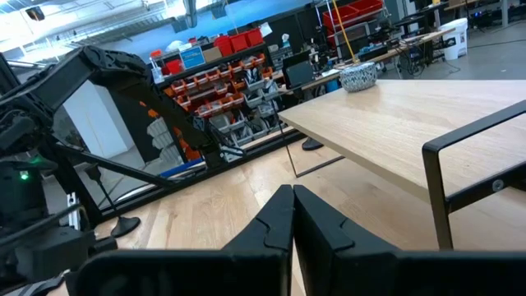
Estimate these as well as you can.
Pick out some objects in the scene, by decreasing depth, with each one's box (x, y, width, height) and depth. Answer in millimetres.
orange storage bin: [261, 67, 12, 11], 2539 mm
red plastic bin: [166, 59, 17, 16], 2470 mm
black computer monitor: [283, 51, 32, 38], 2462 mm
orange storage bin: [206, 70, 14, 11], 2450 mm
red plastic bin: [247, 28, 17, 19], 2447 mm
red plastic bin: [230, 32, 19, 21], 2422 mm
cardboard box: [203, 47, 19, 15], 2404 mm
red plastic bin: [214, 35, 20, 22], 2399 mm
blue sign: [180, 46, 25, 23], 2372 mm
gray speckled bowl: [340, 62, 37, 30], 447 mm

